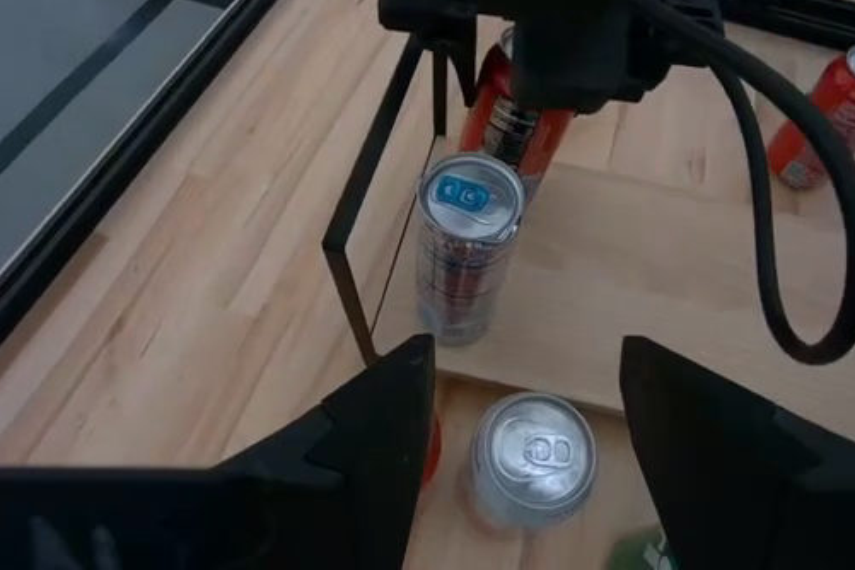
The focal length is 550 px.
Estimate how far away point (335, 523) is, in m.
0.05
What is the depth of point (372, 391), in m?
0.08
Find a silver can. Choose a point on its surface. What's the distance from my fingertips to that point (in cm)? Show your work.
Where the fingertips would meet: at (532, 364), depth ≈ 11.0 cm
Silver can: at (533, 456), depth ≈ 26.6 cm
Ahead = object depth − fingertip depth = 26.6 − 11.0 = 15.6 cm
Right of the fingertips ≈ 1.5 cm
Down from the fingertips ≈ 7.2 cm
Total distance = √(ahead² + right² + down²) = √(15.6² + 1.5² + 7.2²) = 17.2 cm
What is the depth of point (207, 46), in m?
0.53
